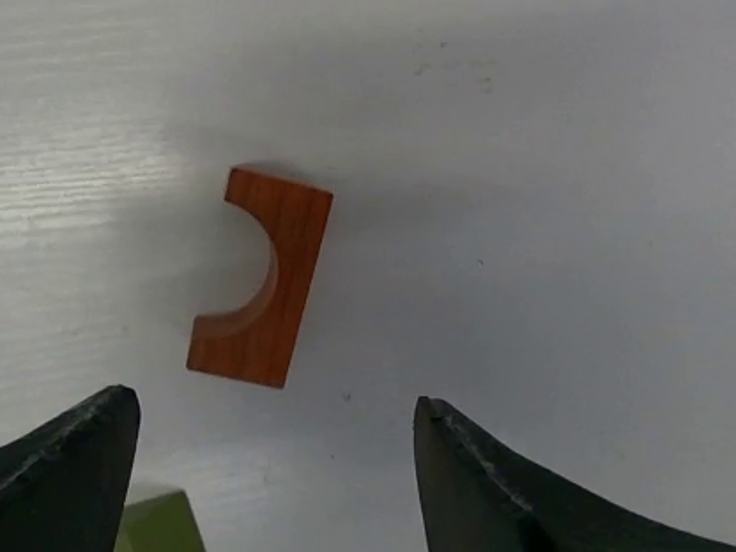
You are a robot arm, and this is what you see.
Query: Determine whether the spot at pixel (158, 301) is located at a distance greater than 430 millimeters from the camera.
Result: Nope
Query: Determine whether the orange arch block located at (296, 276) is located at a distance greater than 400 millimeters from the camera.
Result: Nope
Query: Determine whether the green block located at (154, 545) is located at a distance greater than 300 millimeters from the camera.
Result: Nope
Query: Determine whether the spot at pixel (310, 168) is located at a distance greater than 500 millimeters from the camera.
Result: Nope
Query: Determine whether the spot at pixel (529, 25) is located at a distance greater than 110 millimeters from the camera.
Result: Yep
